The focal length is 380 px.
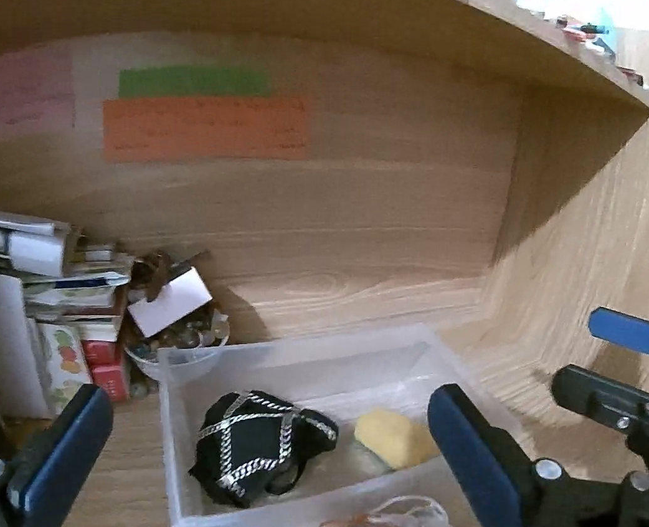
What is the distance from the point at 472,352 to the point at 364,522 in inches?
12.80

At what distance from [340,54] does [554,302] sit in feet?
1.325

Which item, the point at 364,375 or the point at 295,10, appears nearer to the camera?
the point at 295,10

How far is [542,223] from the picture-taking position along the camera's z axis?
46.4 centimetres

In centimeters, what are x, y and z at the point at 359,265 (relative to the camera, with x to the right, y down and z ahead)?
(4.3, 0.2, 47.3)

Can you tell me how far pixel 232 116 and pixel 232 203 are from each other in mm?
89

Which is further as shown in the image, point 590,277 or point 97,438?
point 590,277

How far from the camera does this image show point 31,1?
0.426 ft

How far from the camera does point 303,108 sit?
36.8cm

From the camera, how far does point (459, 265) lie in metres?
0.541

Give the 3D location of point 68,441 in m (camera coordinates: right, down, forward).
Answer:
(-0.060, 0.043, 0.069)

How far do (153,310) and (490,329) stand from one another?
1.501ft

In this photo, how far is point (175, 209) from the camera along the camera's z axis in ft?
1.177

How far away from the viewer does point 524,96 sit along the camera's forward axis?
45.6 centimetres

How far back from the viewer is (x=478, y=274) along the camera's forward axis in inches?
22.21

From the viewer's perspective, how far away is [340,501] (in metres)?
0.193

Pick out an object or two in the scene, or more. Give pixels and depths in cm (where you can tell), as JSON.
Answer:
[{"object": "side wall", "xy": [613, 263]}, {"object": "yellow sponge", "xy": [389, 436], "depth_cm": 28.6}, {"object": "clear plastic bin", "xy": [317, 515]}]
